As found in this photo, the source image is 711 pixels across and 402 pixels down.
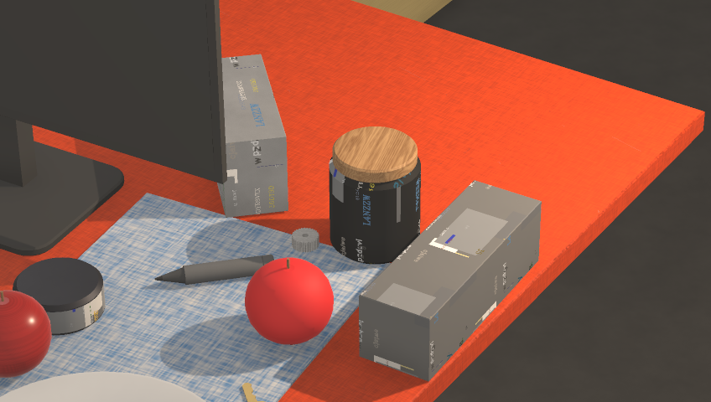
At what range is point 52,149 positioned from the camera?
234.7 centimetres

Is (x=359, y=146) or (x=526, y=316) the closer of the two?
(x=359, y=146)

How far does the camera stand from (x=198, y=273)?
2.147m

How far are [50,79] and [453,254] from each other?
1.419ft

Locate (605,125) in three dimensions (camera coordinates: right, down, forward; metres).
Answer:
(0.268, -0.081, 2.398)

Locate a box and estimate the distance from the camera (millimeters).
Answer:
[448,280], 2044 millimeters

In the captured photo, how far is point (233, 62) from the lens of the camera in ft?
7.647

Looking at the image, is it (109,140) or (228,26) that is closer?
(109,140)

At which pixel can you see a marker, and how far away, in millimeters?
(216, 270), 2150 millimeters

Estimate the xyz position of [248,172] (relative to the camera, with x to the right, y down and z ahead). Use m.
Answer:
(-0.106, -0.029, 2.226)

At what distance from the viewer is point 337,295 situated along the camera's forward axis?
84.33 inches

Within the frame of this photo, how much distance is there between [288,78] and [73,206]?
13.37 inches

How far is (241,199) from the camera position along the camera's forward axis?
2243 millimetres

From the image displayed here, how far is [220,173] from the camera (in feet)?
6.967

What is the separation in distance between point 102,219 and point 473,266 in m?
0.414

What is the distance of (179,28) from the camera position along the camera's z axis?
205.5cm

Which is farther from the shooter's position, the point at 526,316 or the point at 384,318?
the point at 526,316

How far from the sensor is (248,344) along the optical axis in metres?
2.079

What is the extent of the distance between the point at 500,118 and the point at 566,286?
88.5cm
